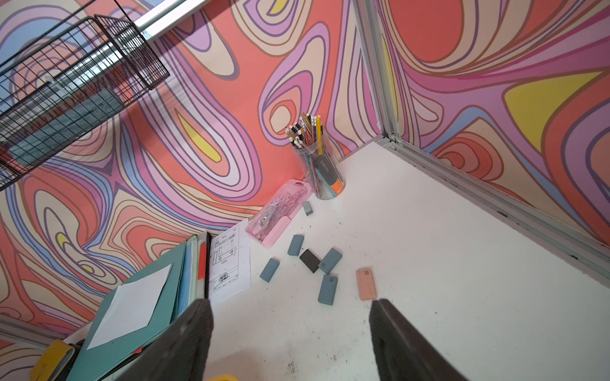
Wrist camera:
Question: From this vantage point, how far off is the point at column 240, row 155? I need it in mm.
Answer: I'd say 586 mm.

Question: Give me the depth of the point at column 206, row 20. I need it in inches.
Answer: Depth: 17.6 in.

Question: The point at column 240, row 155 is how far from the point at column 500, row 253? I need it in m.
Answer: It comes to 0.558 m.

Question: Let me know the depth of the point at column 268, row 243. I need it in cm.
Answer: Depth: 52.7 cm.

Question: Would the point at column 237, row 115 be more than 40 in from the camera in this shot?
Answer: no

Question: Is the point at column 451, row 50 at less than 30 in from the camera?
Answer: yes

